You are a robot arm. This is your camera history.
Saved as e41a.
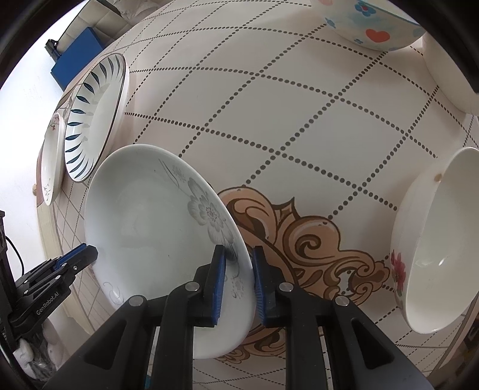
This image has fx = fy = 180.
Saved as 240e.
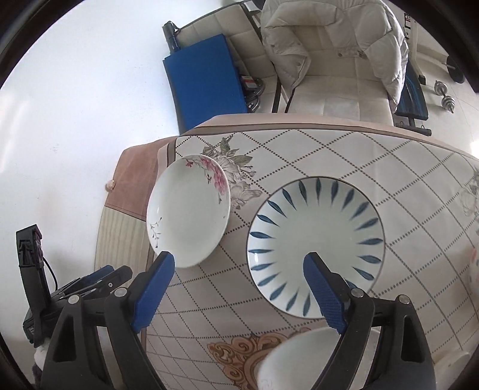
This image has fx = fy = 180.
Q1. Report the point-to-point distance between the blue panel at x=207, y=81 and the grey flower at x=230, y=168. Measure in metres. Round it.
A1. Roughly 0.59 metres in a straight line.

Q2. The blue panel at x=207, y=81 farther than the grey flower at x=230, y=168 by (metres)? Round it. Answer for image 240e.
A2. It's 0.34 metres farther away.

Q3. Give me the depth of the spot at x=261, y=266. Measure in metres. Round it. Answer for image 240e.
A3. Depth: 0.24 metres.

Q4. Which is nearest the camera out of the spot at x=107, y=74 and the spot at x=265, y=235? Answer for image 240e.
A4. The spot at x=265, y=235, it seems.

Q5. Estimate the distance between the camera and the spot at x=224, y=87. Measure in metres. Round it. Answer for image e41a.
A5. Close to 0.13 metres.

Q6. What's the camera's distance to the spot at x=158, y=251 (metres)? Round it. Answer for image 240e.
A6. Approximately 0.32 metres.

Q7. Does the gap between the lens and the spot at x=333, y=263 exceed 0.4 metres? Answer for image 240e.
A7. no

